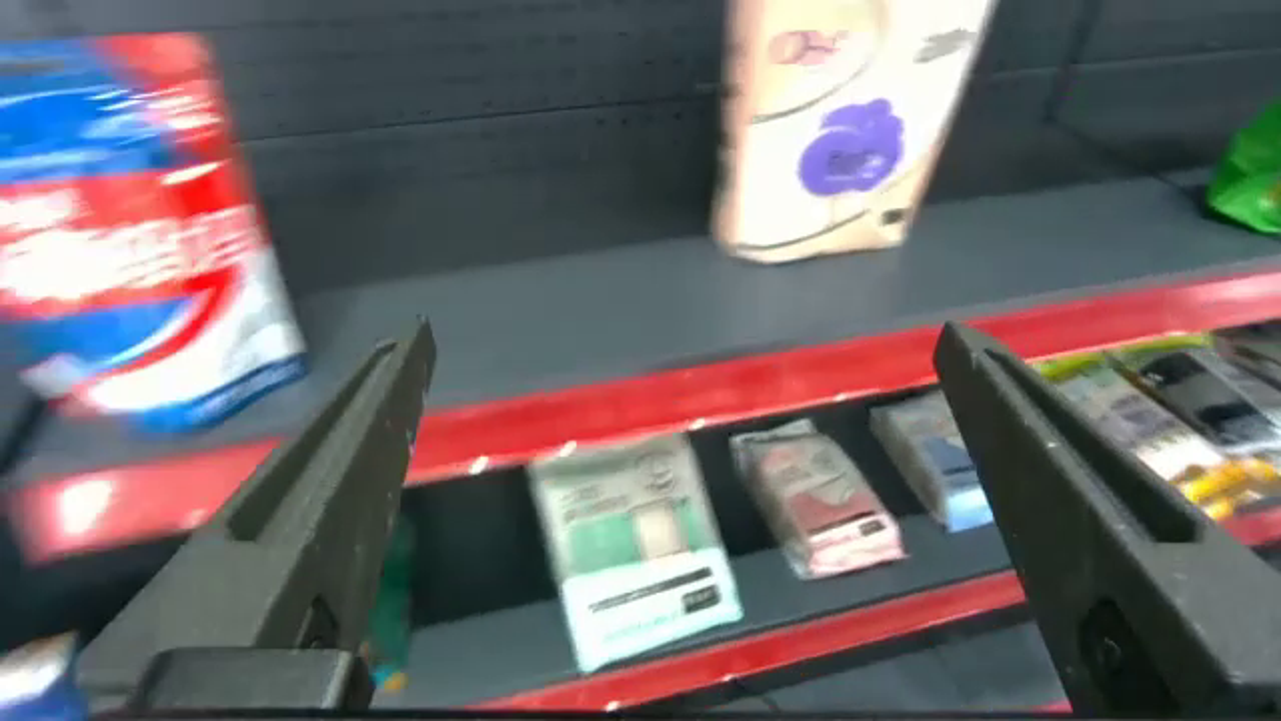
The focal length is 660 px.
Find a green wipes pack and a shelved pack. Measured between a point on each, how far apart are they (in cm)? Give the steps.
Green wipes pack: at (621, 497), depth ≈ 73.9 cm
Shelved pack: at (145, 307), depth ≈ 36.5 cm
Gap across the image ≈ 31.2 cm
Depth gap = 73.9 - 36.5 = 37.4 cm
Straight-line distance = √(gap across the image² + depth gap²) = √(31.2² + 37.4²) = 48.7 cm
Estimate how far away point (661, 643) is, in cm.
69.6
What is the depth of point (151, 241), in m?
0.350
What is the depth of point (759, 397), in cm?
43.7
